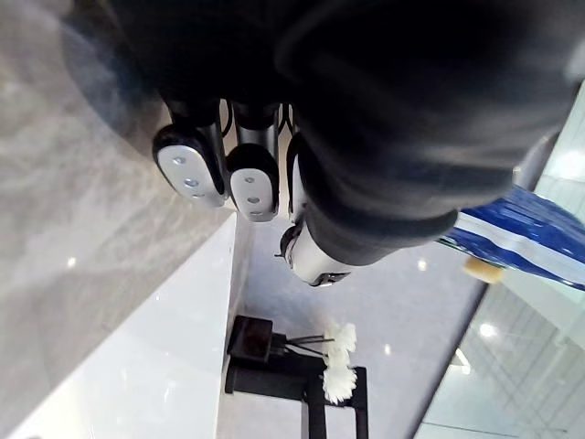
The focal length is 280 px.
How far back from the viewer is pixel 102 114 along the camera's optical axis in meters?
0.079

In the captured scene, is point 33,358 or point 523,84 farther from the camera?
point 33,358

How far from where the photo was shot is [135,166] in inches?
3.89

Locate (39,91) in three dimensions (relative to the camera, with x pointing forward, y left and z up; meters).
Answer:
(0.062, 0.059, 0.032)

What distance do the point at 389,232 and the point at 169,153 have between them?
0.070 metres

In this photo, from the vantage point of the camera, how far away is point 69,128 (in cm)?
7.2

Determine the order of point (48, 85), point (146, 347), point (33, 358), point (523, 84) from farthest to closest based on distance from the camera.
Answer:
point (146, 347), point (33, 358), point (48, 85), point (523, 84)

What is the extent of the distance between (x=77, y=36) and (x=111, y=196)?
0.047 m

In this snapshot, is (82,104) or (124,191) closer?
(82,104)

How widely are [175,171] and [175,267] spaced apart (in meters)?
0.080

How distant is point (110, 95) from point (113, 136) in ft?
0.040

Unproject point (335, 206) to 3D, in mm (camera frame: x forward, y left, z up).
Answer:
(66, -9, 6)

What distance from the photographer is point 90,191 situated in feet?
0.277

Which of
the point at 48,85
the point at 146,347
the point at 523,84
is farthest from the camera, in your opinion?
the point at 146,347

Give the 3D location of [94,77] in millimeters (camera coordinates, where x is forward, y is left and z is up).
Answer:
(73, 55, 41)

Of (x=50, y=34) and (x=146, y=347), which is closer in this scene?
(x=50, y=34)

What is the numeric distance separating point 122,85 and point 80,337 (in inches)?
3.57

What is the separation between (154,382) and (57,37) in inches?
9.74

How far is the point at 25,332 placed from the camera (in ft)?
0.259

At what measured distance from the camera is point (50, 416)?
0.505ft

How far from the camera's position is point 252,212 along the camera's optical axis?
118mm

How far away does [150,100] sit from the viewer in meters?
0.094

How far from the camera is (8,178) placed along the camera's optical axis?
6.3 cm
